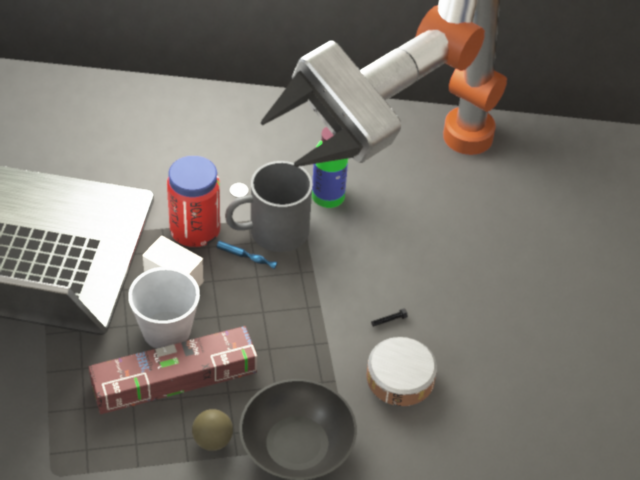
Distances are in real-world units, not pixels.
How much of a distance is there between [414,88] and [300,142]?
10.49 inches

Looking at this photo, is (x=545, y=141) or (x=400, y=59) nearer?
(x=400, y=59)

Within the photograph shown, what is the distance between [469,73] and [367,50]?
27.2cm

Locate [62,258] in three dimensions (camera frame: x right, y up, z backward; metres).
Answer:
(-0.337, -0.024, -1.734)

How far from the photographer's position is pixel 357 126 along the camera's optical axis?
1423mm

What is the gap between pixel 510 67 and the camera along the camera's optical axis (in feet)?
6.654

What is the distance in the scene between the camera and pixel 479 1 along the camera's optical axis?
1674mm

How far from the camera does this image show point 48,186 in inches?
71.46

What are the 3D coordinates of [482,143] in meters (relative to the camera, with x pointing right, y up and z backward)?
(0.232, 0.138, -1.889)

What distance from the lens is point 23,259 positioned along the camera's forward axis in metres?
1.730

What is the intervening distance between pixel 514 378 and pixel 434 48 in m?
0.439

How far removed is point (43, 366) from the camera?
5.383ft

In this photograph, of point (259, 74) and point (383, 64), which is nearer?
point (383, 64)

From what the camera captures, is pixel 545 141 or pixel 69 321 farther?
pixel 545 141

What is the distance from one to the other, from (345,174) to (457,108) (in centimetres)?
22.9

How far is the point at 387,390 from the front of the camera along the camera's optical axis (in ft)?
5.263

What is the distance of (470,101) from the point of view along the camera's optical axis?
183.7cm
